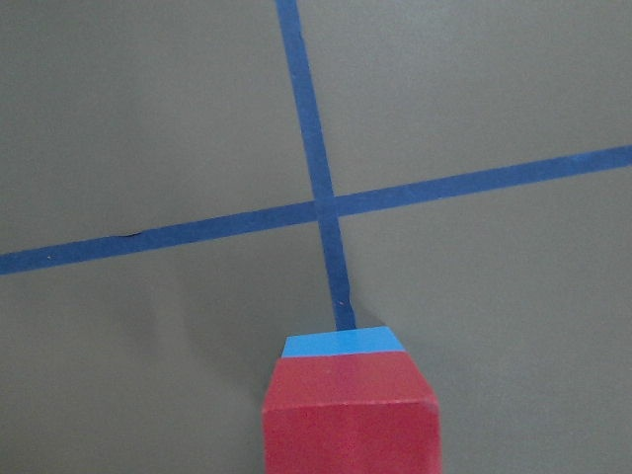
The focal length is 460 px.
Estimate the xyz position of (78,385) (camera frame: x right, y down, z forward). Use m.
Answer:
(-0.118, 0.073, 0.227)

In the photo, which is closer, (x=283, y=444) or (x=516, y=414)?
(x=283, y=444)

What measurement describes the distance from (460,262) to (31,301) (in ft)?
0.697

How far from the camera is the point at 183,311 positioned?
226mm

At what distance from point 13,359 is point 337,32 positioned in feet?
0.744

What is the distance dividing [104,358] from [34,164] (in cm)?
10.2

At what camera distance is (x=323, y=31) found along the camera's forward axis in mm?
222

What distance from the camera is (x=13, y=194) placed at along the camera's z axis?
22.4 centimetres

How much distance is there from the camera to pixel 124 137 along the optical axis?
8.80 inches

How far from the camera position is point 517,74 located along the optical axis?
0.732ft

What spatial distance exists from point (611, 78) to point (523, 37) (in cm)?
4.8

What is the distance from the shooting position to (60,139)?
0.733 feet

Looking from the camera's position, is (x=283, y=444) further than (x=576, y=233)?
No

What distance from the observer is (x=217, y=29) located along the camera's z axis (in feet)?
0.729

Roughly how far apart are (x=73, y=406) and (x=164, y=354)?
5.3cm

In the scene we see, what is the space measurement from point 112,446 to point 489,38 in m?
0.274

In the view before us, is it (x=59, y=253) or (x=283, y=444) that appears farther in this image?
(x=59, y=253)

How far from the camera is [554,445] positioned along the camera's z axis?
228 mm

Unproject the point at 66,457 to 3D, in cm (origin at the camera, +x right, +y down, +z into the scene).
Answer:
(-12.4, 10.9, 22.8)

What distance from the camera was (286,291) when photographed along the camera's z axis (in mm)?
226

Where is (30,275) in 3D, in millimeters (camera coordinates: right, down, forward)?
(-141, 18, 225)
